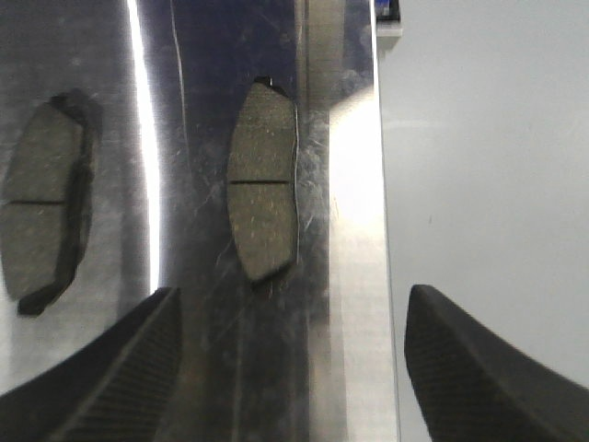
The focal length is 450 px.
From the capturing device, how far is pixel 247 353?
231mm

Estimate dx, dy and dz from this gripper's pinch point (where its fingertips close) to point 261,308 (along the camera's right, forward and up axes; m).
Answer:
(-0.017, 0.113, -0.022)

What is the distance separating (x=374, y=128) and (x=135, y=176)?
0.13 meters

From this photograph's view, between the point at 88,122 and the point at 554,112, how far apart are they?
98.7 cm

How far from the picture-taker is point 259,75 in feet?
0.84

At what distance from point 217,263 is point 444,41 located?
3.016ft

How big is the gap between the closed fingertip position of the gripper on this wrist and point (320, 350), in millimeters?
117

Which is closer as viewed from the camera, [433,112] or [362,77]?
[362,77]

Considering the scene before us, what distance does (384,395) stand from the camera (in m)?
0.23

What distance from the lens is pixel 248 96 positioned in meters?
0.24

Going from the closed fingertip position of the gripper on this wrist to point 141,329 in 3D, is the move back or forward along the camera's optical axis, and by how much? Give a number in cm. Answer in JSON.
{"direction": "back", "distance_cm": 2.7}

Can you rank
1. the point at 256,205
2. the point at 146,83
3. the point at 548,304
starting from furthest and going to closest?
1. the point at 548,304
2. the point at 146,83
3. the point at 256,205

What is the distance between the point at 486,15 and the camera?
1.01 meters

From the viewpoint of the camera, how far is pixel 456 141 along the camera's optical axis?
3.177 ft

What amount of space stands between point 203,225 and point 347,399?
114mm

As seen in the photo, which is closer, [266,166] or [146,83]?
[266,166]

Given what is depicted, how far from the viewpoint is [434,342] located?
0.333 ft

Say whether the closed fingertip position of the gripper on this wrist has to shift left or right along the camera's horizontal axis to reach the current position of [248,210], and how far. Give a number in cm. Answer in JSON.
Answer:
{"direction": "left", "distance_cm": 2.4}

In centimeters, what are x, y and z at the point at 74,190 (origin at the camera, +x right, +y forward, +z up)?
(-11.4, 23.8, 0.9)

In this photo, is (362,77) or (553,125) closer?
(362,77)

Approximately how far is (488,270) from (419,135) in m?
0.31

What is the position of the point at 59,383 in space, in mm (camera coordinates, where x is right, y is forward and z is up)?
(-38, 74, -28)

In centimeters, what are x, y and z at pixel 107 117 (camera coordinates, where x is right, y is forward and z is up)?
(-10.3, 25.5, 5.0)

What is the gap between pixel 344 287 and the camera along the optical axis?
234 millimetres

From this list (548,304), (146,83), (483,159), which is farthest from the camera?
(483,159)

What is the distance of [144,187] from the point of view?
247 mm

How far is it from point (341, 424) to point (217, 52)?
0.682 feet
